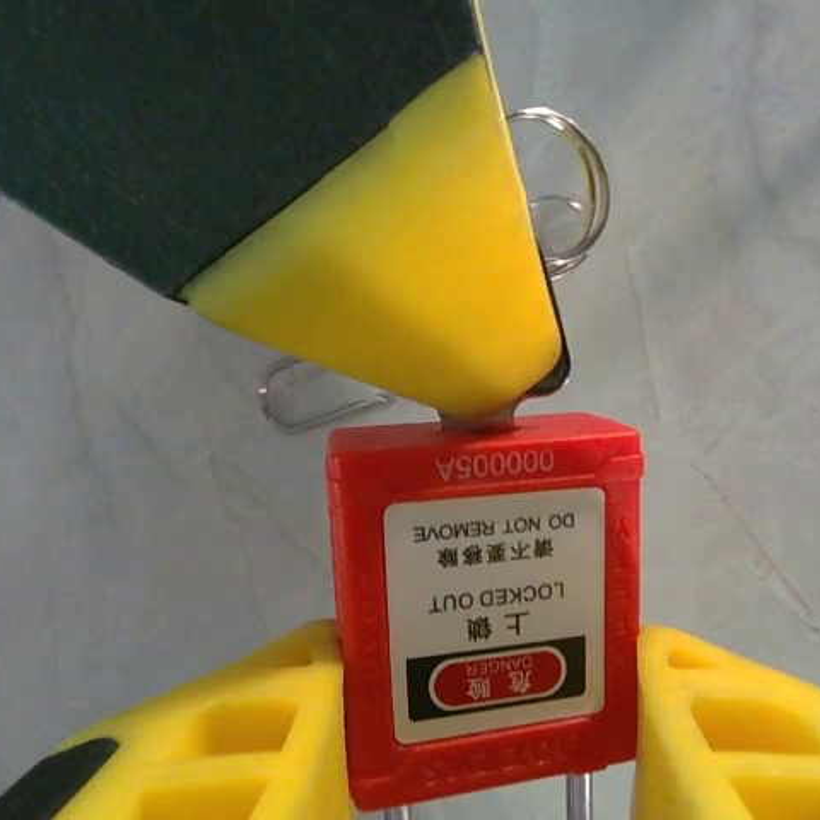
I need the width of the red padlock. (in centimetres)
4 cm

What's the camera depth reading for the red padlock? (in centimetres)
8 cm

